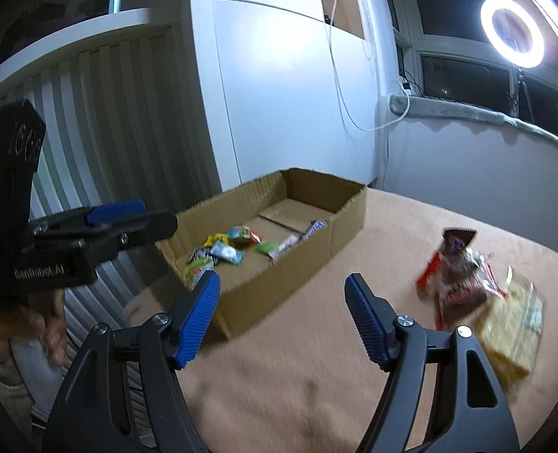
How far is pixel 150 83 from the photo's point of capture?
282mm

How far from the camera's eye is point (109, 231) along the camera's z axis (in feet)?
0.307

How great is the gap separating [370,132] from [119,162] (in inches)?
28.02

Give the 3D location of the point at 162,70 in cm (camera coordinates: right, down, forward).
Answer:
(-21.1, -27.7, 28.4)

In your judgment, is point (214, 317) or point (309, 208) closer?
point (214, 317)

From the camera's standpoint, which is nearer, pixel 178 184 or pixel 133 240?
pixel 133 240

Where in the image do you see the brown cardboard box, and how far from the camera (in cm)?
[279, 279], 19.7 cm

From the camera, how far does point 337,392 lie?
0.131 meters

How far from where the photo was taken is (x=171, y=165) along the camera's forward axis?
0.372 m

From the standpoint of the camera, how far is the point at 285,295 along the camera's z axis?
0.711 ft

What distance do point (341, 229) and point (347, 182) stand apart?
0.094 m

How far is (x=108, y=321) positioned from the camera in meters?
0.348

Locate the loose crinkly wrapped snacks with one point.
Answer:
[471, 279]

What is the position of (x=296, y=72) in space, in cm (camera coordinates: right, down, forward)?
(3.3, -29.9, 35.7)

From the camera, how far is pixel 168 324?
0.070 m

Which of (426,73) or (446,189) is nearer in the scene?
(446,189)

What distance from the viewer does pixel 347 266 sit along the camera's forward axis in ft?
0.819

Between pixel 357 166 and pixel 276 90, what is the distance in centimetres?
39.3

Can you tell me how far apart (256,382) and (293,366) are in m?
0.033
